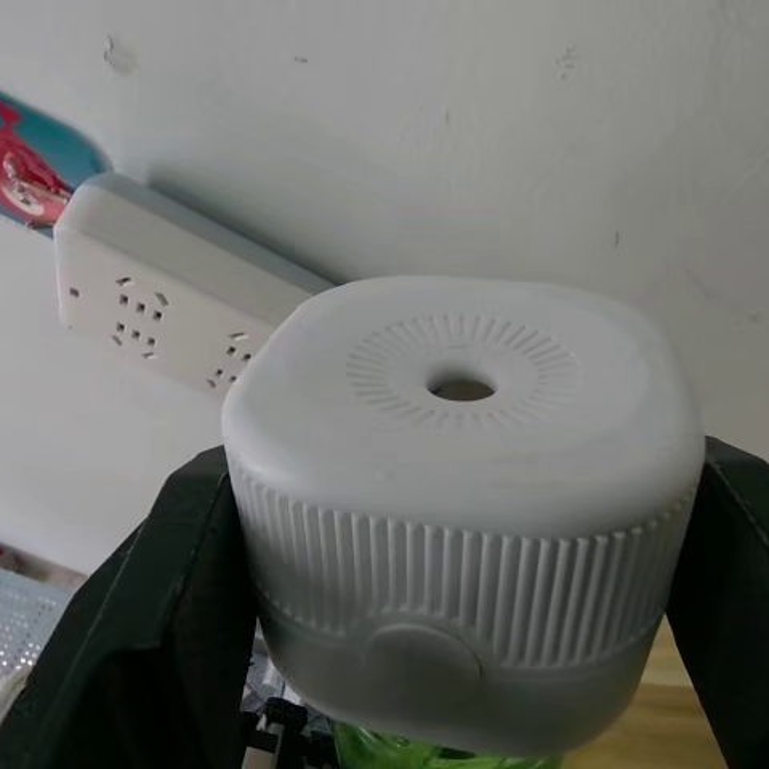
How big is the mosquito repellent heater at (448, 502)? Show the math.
Real span: about 6.7 cm
Edges: (400, 735), (495, 281)
Span in pixels = sqrt((495 - 400)^2 + (735 - 281)^2) = 464 px
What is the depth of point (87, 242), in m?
0.19
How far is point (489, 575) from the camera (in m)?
0.06
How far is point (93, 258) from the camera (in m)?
0.20
